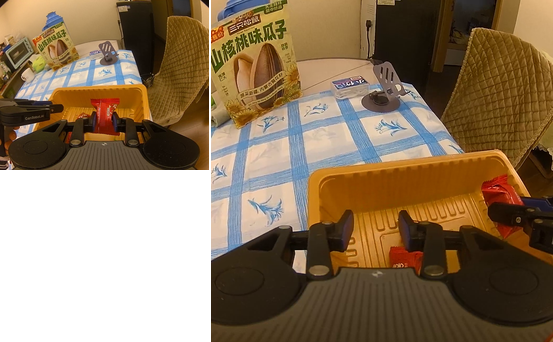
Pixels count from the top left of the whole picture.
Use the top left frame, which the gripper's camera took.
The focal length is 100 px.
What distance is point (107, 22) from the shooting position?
0.904 m

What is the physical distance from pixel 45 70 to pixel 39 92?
253mm

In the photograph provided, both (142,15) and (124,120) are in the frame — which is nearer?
(124,120)

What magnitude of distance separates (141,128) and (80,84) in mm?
330

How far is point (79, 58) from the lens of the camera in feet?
1.832

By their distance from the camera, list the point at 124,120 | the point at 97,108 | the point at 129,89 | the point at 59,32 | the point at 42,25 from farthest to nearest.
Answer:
the point at 42,25 > the point at 59,32 > the point at 129,89 > the point at 97,108 > the point at 124,120

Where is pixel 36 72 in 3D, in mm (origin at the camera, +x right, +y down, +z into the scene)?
(-522, -138, 609)

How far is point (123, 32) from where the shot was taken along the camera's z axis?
72.0 centimetres

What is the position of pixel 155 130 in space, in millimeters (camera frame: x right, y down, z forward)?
(46, 36, 73)

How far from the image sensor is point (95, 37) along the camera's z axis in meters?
1.045

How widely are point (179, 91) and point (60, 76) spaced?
751 mm

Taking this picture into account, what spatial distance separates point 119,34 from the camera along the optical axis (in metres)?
1.009

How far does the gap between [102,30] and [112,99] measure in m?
1.090

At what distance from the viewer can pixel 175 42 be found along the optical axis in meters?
0.439

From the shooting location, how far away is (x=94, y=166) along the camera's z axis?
38 mm

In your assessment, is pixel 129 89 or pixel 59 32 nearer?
pixel 129 89

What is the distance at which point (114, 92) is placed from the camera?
0.796ft
